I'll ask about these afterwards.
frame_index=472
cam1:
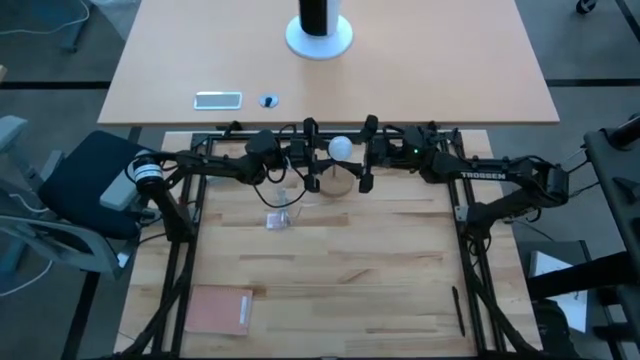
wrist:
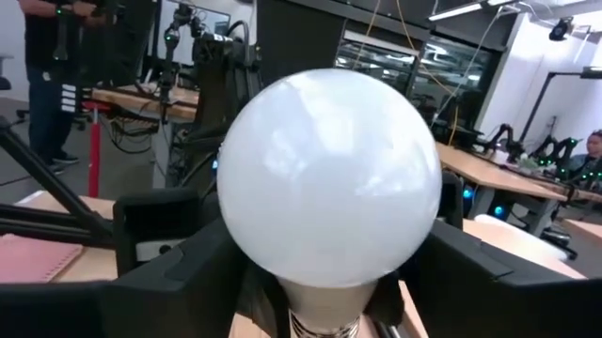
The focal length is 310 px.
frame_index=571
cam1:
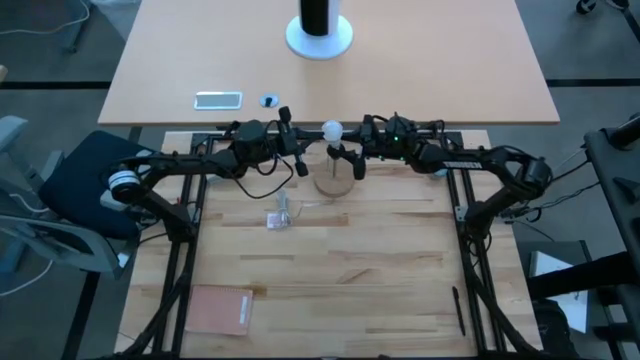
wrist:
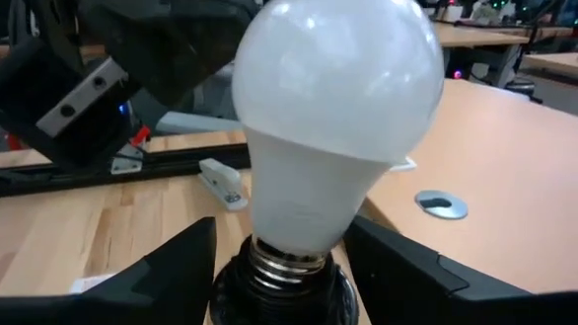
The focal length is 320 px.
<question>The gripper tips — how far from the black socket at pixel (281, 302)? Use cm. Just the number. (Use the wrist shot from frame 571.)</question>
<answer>2.5</answer>
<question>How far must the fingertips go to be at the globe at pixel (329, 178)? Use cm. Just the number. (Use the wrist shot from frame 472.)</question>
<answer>5.2</answer>
